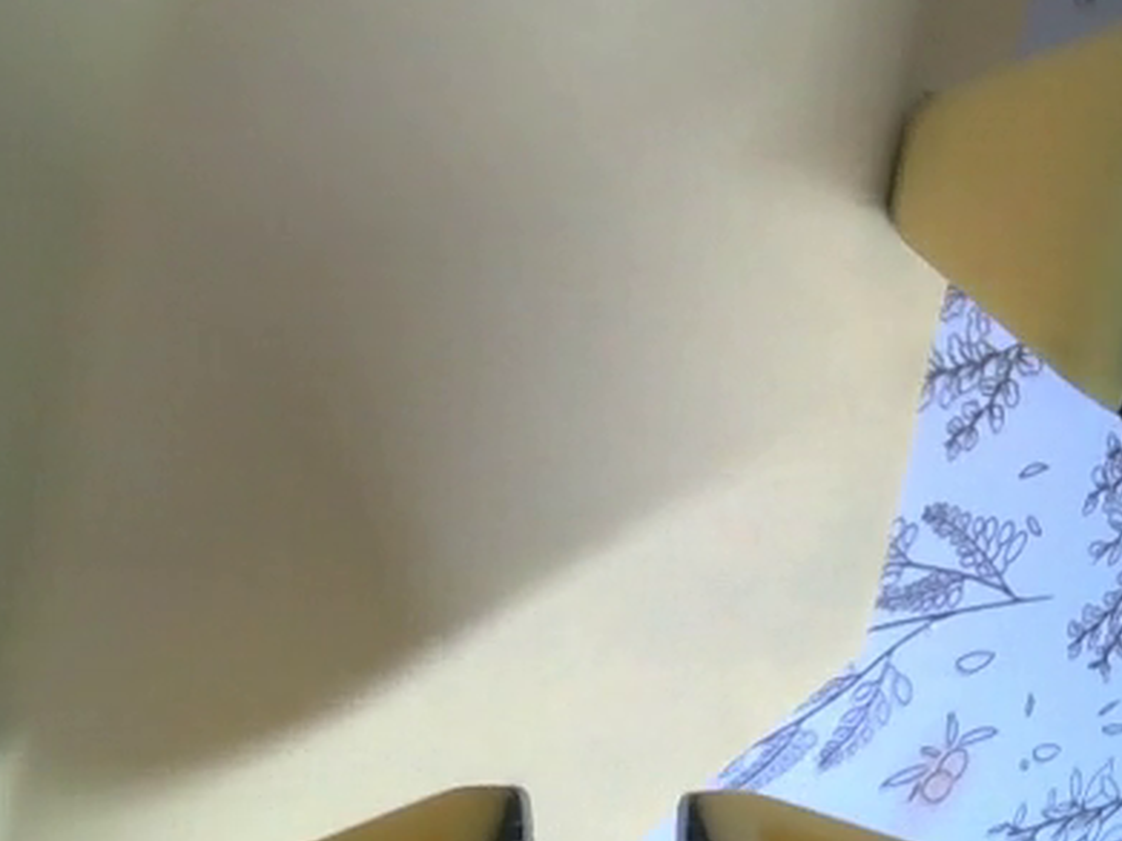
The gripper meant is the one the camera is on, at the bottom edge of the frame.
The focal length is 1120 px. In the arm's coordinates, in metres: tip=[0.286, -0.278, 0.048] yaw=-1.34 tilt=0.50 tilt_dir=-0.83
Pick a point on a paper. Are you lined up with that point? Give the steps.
Paper: pixel (380, 259)
Going straight down, the gripper lands at: (480, 688)
Error right in the picture ~ -0.008 m
Error up in the picture ~ 0.047 m
Picture right, in the arm's axes = (cos(yaw), sin(yaw)) = (cos(-1.34), sin(-1.34)) = (0.229, -0.973)
Picture up, in the arm's axes = (-sin(yaw), cos(yaw)) = (0.973, 0.229)
Move = error right * picture right + error up * picture up = -0.008 * (0.229, -0.973) + 0.047 * (0.973, 0.229) = (0.044, 0.019) m
Goal = tip + move = (0.286, -0.278) + (0.044, 0.019) = (0.330, -0.259) m
Length of the move = sqrt(0.044**2 + 0.019**2) = 0.048 m
Lined up (within 0.02 m)? 0.048 >= 0.02, so no
